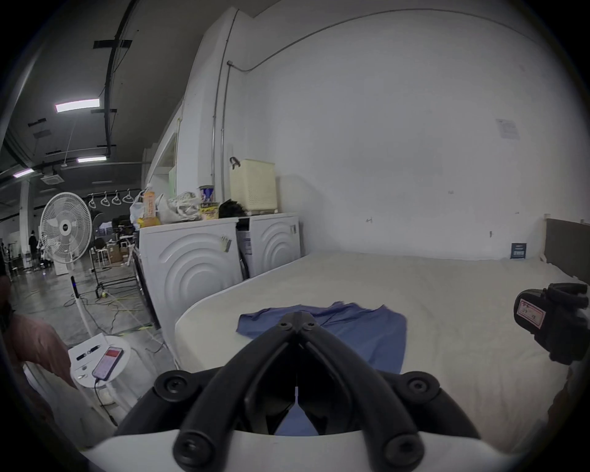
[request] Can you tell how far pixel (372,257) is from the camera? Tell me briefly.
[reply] Roughly 110.6 cm from the viewpoint.
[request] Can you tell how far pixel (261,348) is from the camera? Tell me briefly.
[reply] Roughly 6.9 cm from the viewpoint.
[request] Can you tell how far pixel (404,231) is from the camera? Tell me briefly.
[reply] Roughly 112.8 cm from the viewpoint.
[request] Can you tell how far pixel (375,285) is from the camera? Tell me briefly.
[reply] Roughly 68.7 cm from the viewpoint.
